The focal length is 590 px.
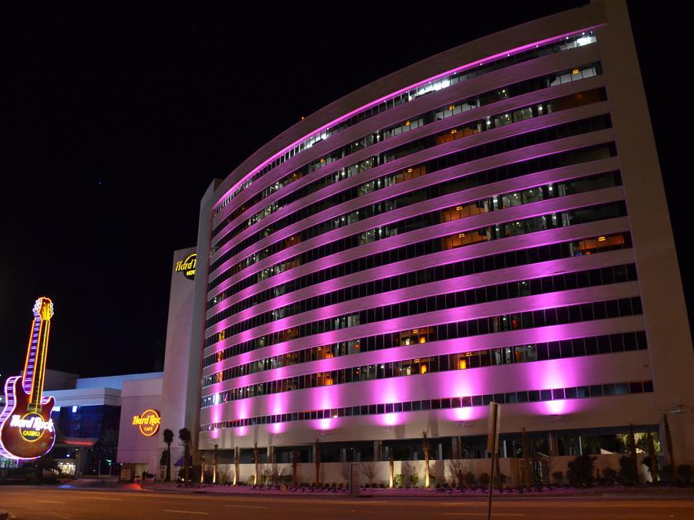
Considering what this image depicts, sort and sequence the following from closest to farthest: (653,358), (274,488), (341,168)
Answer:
1. (653,358)
2. (274,488)
3. (341,168)

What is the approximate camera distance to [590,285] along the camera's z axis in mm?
53077

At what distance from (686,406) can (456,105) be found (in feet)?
123

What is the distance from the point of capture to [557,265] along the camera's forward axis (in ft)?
179

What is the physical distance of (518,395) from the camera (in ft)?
179

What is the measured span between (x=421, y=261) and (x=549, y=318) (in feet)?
48.5

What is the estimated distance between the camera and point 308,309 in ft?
244

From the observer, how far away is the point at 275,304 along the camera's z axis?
7897cm

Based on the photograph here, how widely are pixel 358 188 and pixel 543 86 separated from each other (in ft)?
79.3

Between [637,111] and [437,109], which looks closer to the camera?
[637,111]

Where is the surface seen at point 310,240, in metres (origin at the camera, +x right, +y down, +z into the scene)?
(-4.65, -2.50, 76.15)

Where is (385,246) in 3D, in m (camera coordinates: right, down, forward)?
(4.37, -1.51, 66.84)

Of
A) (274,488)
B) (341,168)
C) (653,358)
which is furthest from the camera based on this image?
(341,168)

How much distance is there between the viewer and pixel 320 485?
59.4 meters

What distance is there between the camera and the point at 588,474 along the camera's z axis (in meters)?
43.6

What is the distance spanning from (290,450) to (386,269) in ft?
88.9

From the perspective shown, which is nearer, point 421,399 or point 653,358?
point 653,358

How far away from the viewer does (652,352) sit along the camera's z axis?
49.5 metres

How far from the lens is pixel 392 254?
66261 mm

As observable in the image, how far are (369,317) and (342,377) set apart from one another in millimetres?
7784

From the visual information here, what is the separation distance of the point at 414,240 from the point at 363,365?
15.0m

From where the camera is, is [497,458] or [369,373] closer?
[497,458]

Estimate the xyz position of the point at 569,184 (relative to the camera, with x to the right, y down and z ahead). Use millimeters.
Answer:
(21235, -7224, 56256)
